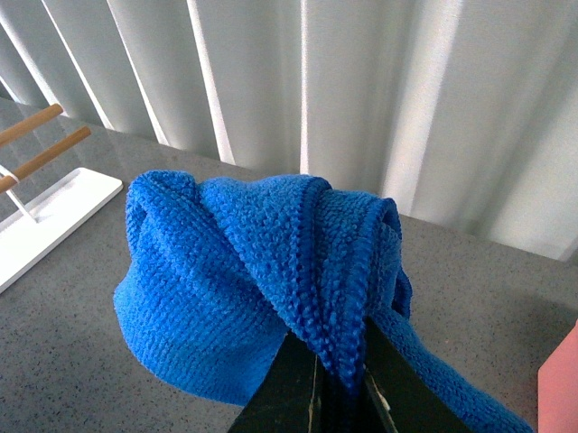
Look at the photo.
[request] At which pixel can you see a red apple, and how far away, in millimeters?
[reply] no red apple visible
[request] Give the pixel coordinates of the towel.
[reply] 263,271
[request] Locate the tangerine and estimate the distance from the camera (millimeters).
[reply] no tangerine in view
